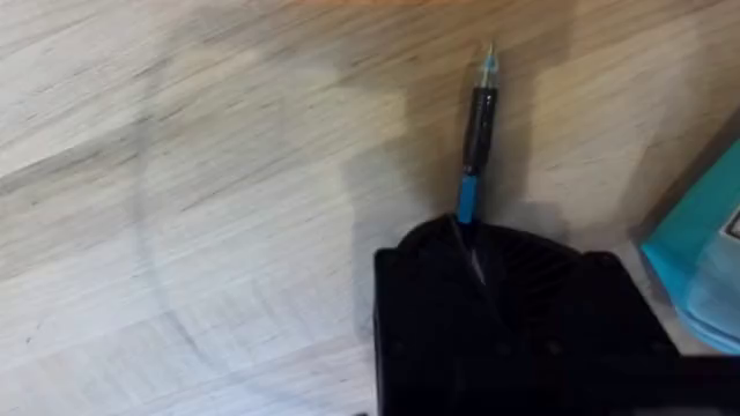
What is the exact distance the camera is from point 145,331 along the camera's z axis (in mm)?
218

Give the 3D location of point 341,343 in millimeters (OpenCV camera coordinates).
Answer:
(-13, 69, 221)

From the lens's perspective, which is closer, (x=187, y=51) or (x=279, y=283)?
(x=187, y=51)

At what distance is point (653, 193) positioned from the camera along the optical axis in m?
0.201

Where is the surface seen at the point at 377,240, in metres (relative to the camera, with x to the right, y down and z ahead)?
(0.005, 0.014, 0.206)

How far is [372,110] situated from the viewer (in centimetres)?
19.0

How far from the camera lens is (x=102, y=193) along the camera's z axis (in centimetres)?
19.9

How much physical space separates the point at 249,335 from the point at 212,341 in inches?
0.78

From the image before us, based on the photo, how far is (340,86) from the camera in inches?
7.37

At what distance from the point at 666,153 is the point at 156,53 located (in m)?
0.235

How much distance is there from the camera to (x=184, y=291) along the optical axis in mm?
212

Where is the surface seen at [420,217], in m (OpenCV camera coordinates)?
(0.026, 0.003, 0.203)

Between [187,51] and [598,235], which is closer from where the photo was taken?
[187,51]

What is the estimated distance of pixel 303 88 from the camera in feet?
0.614

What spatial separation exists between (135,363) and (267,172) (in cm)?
12.7

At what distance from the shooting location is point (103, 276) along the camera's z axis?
0.689 ft

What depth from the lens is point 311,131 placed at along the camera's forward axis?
19.2 cm

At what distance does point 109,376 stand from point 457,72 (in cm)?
23.5

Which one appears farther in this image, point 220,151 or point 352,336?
point 352,336

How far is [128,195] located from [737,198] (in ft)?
0.890
